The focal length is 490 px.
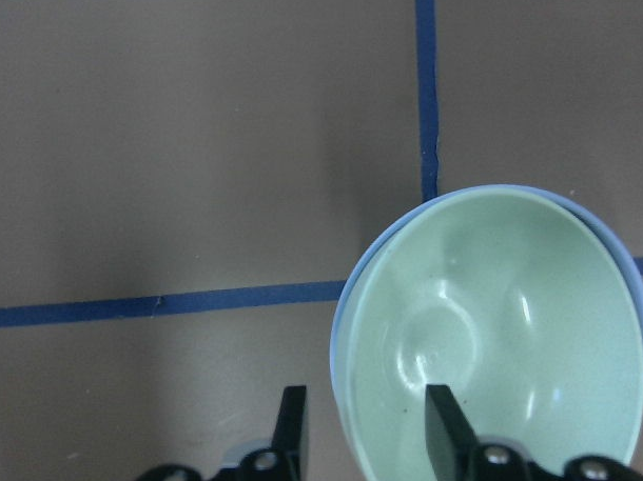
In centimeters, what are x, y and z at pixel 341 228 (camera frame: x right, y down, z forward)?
(1.0, -0.6, 25.3)

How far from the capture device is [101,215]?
0.25 m

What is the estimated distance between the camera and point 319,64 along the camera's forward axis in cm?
24.6

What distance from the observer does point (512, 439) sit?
22.5cm

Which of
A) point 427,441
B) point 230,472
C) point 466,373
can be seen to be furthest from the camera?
point 466,373

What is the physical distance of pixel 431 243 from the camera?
0.22m

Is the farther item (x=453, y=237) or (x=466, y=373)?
(x=466, y=373)

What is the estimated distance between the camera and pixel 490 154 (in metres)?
0.25

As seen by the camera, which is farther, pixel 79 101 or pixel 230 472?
pixel 79 101

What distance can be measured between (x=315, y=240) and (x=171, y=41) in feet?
0.40

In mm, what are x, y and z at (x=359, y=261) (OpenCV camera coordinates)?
(19, 10, 237)

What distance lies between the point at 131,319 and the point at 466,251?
17.1 cm

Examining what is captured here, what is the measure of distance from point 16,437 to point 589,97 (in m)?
0.35

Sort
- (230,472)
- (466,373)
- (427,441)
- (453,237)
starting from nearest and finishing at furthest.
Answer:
(230,472), (427,441), (453,237), (466,373)

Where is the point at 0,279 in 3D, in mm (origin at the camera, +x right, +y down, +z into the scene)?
(-161, 20, 249)

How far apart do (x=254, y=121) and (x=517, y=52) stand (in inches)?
5.47

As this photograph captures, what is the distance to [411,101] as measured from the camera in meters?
0.25

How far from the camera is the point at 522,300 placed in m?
0.24

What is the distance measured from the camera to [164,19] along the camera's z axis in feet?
0.79

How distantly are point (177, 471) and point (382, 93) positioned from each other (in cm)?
19.9

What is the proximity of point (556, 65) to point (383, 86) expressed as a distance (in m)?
0.09

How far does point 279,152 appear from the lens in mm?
249

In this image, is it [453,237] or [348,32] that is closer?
[453,237]
